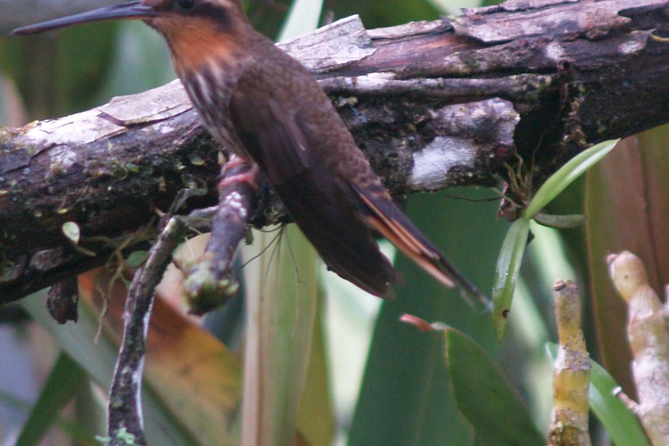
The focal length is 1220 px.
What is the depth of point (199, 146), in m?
0.305
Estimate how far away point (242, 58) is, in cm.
31.9
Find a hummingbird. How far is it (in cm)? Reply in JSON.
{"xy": [279, 129], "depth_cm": 30.3}
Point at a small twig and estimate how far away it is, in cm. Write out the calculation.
Pixel: (137, 336)
Edge pixels: (115, 445), (180, 195)
Apparent size = sqrt((180 - 115)^2 + (445 - 195)^2) = 258 px
Physical size ≈ 5.2 cm
Depth = focal length * physical size / apparent size = 1220 * 5.2 / 258 = 24.6 cm
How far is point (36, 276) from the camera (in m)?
0.293
